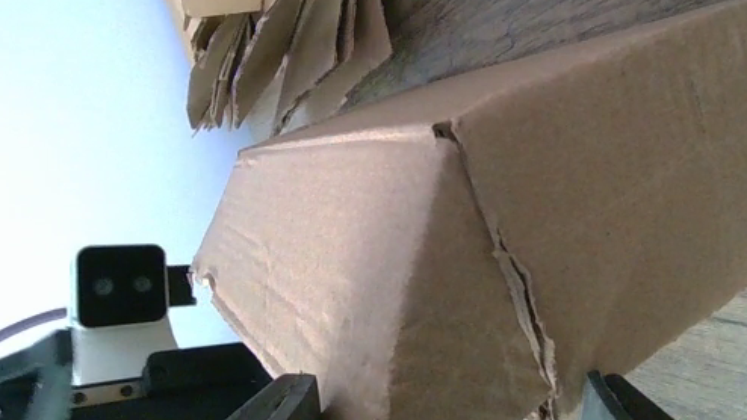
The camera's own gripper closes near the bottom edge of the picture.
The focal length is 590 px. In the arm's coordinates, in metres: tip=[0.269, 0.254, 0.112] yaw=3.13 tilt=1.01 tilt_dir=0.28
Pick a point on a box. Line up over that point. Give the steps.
Box: at (566, 225)
Going straight down, the gripper lands at: (451, 407)
Gap right in the picture: about -0.002 m
Gap up in the picture: about 0.026 m
Picture right, in the arm's axes = (cos(yaw), sin(yaw)) = (cos(3.13), sin(3.13)) = (-1.000, 0.012)
Picture up, in the arm's axes = (-sin(yaw), cos(yaw)) = (-0.012, -1.000)
Move = gap right * picture right + gap up * picture up = -0.002 * (-1.000, 0.012) + 0.026 * (-0.012, -1.000) = (0.002, -0.026) m
Target = tip + move = (0.269, 0.254) + (0.002, -0.026) = (0.271, 0.228) m
Length of the move = sqrt(0.002^2 + (-0.026)^2) = 0.026 m
Already lined up (within 0.02 m)? 0.026 >= 0.02, so no
